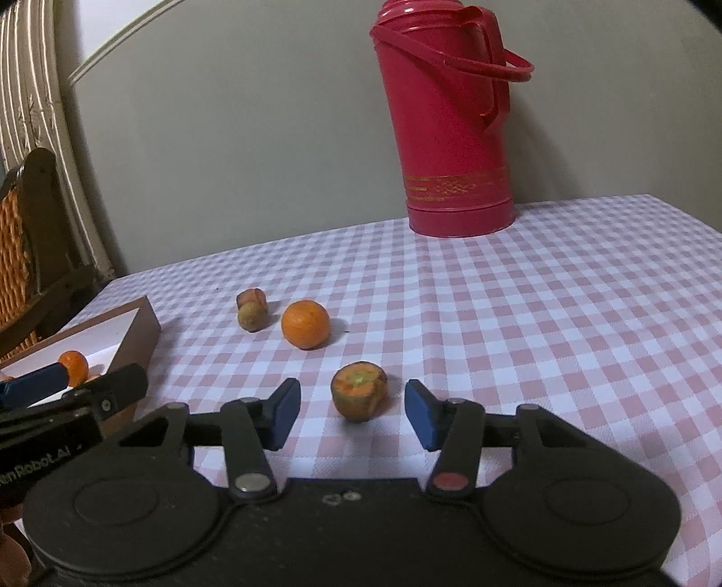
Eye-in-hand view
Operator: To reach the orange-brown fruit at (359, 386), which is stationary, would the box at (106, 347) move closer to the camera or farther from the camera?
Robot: closer
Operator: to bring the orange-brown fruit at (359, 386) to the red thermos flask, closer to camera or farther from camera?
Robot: farther
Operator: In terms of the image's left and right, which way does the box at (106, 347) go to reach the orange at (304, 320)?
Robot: right
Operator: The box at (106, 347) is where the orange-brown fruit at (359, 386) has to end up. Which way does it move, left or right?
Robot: left
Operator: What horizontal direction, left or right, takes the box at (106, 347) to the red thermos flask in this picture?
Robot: right
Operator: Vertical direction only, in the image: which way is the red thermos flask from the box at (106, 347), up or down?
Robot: up
